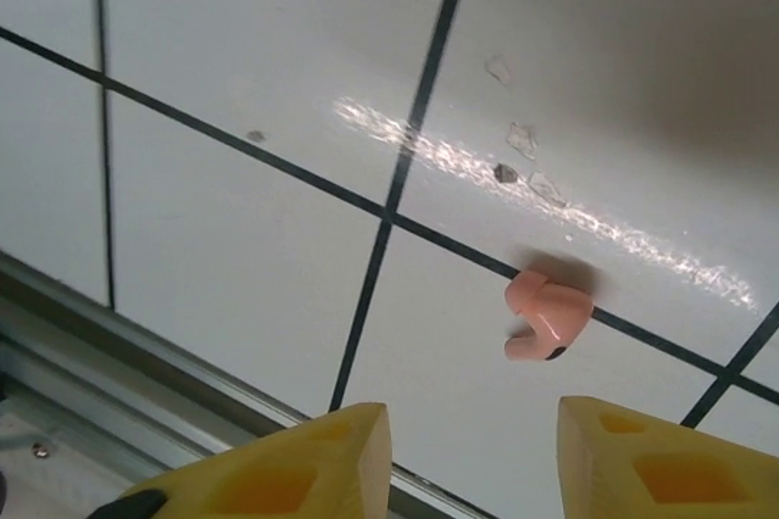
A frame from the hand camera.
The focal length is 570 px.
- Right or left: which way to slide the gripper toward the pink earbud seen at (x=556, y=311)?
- Right
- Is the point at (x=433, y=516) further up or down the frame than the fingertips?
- Down
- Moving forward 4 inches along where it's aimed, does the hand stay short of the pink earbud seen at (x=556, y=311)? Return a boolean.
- False
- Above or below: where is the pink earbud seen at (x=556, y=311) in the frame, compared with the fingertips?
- Above
